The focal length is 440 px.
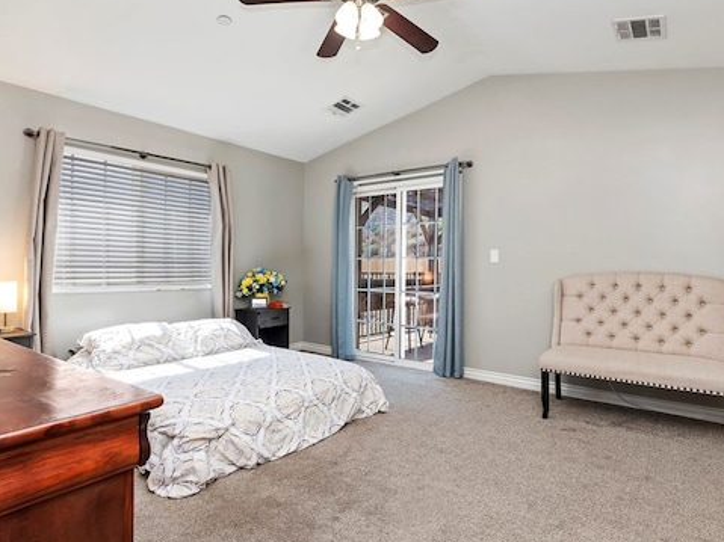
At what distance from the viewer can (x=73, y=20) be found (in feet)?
9.78

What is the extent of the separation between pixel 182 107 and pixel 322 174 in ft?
6.04

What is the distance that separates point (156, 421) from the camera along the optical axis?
2.47 meters

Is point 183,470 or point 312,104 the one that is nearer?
point 183,470

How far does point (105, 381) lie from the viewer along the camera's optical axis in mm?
1003

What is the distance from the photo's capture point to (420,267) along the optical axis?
477cm

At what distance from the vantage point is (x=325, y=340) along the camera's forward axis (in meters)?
5.59

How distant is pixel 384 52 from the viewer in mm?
3591

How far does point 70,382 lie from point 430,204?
4054mm

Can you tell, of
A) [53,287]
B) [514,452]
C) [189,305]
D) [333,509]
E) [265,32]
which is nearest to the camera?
[333,509]

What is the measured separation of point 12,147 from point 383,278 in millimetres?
3362

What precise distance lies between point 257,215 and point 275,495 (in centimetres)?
357

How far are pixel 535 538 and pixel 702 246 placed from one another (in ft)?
8.43

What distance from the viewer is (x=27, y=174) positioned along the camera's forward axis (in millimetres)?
3715

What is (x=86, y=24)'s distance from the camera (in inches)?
119

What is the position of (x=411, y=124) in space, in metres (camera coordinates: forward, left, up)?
(4.76, -0.56, 1.58)

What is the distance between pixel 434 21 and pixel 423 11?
0.46ft

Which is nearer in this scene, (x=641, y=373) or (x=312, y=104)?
(x=641, y=373)

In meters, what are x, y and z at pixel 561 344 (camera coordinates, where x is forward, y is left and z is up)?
(3.44, -1.64, -0.61)

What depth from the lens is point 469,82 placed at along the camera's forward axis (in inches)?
167

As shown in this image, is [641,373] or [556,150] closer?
[641,373]

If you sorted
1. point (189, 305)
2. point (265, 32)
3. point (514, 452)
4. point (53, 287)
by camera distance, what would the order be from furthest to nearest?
point (189, 305)
point (53, 287)
point (265, 32)
point (514, 452)

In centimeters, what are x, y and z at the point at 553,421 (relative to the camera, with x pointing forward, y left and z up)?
(309, -142, -111)
